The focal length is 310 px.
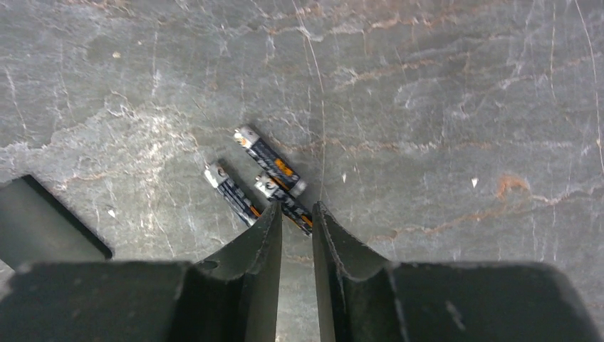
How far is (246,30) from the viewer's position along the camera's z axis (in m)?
0.14

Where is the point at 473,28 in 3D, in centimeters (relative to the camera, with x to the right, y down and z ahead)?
(8.5, -7.0, 15.0)

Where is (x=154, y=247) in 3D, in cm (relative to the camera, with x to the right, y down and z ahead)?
(-7.5, 3.9, 15.8)

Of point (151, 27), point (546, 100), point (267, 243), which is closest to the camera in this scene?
point (267, 243)

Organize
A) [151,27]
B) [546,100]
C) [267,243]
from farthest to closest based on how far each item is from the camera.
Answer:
[546,100]
[151,27]
[267,243]

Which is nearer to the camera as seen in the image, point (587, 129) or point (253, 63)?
point (253, 63)

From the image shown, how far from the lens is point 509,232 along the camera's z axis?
0.18 m

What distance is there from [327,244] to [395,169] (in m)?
0.08

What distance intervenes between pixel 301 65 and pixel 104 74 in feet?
0.30

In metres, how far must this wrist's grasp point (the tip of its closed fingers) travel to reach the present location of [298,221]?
0.01

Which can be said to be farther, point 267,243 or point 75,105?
point 75,105

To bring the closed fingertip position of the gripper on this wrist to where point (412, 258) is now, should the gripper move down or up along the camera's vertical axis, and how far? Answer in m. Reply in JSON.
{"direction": "down", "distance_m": 0.032}

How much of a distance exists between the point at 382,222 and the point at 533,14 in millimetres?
128

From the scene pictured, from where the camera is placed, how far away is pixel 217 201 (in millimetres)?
156

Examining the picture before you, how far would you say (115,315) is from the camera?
0.03 metres

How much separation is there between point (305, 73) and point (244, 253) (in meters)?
0.10

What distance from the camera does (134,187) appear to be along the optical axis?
0.495ft

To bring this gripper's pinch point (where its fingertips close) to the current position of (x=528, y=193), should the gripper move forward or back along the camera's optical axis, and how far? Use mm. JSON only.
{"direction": "forward", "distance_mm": 22}

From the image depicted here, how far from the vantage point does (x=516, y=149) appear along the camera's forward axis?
0.542ft

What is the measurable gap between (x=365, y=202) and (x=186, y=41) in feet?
0.39

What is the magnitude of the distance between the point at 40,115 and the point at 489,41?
0.715ft

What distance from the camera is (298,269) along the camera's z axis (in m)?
0.17

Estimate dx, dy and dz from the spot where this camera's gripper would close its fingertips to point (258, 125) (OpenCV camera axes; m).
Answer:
(-0.019, -0.039, 0.001)

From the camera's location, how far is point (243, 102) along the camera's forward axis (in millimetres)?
147

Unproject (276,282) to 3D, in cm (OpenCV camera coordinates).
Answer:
(-0.9, 3.9, 10.9)

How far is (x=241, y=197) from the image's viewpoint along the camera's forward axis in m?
0.15

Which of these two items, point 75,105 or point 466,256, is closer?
point 75,105
